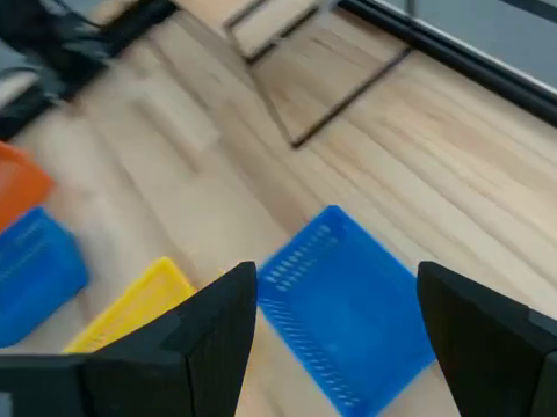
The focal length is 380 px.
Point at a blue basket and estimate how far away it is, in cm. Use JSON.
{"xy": [337, 287], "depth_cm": 37.5}
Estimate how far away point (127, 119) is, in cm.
57.5
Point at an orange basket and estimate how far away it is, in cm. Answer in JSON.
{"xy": [4, 192], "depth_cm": 50.1}
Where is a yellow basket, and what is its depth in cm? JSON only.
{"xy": [159, 291], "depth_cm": 39.4}
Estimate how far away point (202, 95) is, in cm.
55.1
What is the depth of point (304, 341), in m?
0.34
